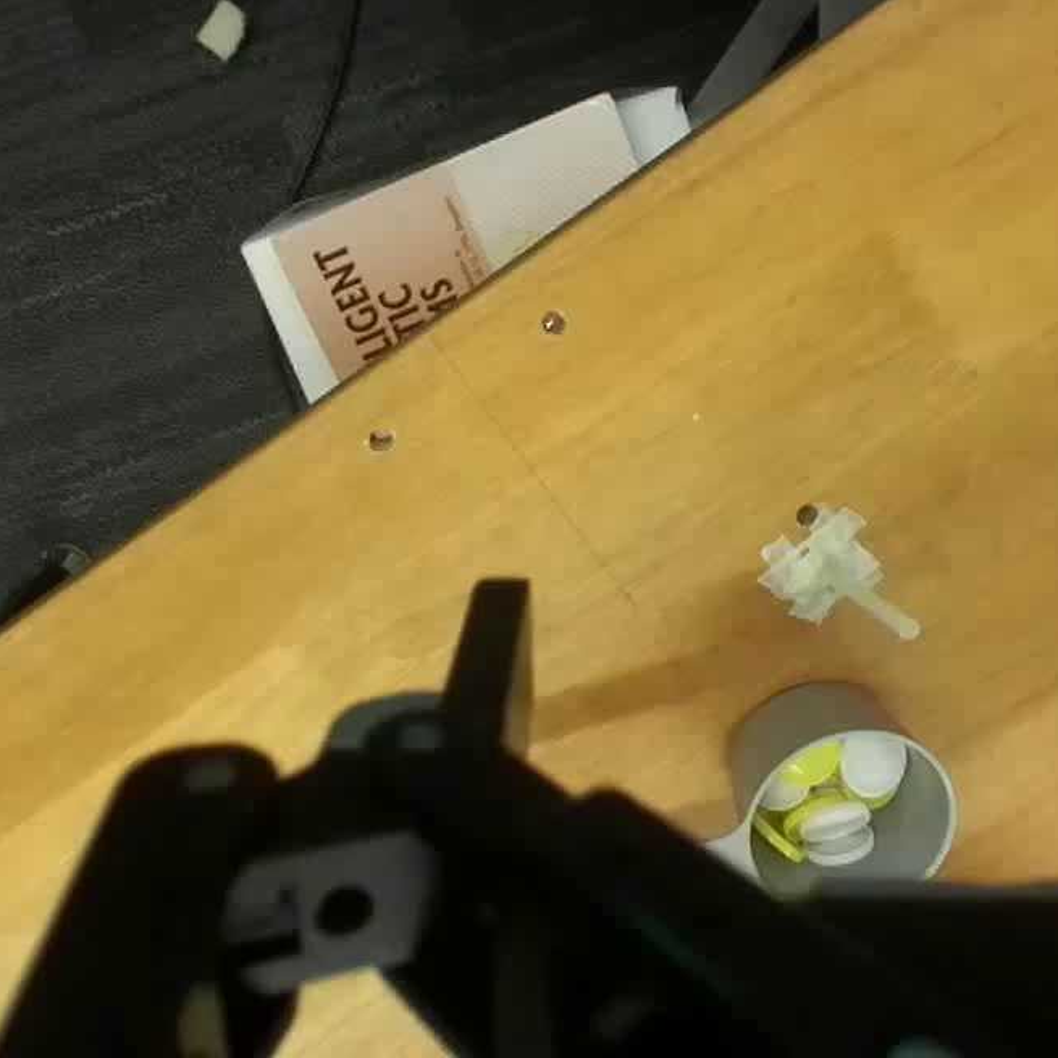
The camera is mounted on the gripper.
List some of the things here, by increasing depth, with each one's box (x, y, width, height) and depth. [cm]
1. gray cup: [707, 682, 249, 213], 49.1 cm
2. white cardboard box: [242, 89, 444, 313], 80.8 cm

